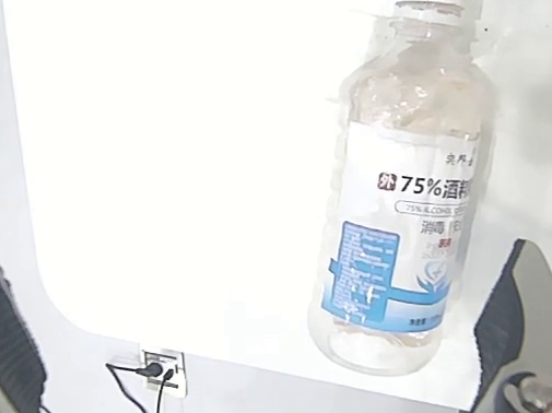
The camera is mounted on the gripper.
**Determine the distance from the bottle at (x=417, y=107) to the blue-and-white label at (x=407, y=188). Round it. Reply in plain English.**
The 3D distance between the bottle at (x=417, y=107) and the blue-and-white label at (x=407, y=188) comes to 0.03 m.

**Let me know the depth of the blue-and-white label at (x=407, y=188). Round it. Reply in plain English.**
Seen from the camera, the blue-and-white label at (x=407, y=188) lies at a depth of 0.22 m.

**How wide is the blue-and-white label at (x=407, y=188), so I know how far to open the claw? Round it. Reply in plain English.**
The blue-and-white label at (x=407, y=188) is roughly 0.05 m across.

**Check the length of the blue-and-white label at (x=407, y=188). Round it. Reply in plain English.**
At full length, the blue-and-white label at (x=407, y=188) measures close to 0.09 m.

